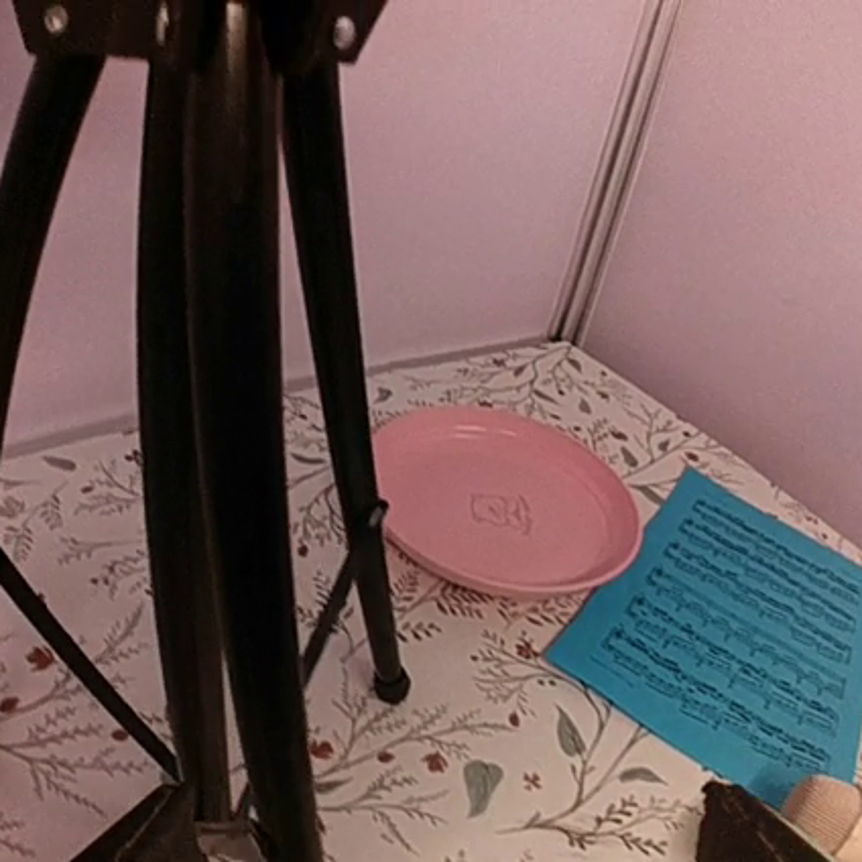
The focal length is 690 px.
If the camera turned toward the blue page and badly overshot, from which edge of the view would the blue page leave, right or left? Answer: Left
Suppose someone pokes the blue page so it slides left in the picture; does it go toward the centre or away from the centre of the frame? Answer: Toward the centre
